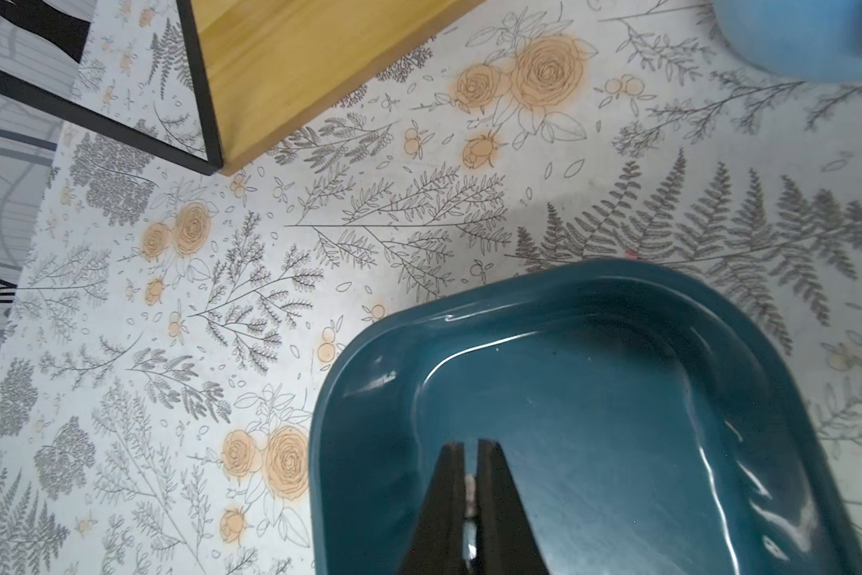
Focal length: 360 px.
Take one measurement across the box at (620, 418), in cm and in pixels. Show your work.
True size ~ 16.1 cm
Edge pixels: (313, 418), (808, 418)
Apparent size = 808 - 313 = 495 px
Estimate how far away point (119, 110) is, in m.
0.340
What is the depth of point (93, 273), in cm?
31.3
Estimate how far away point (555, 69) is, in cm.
20.7
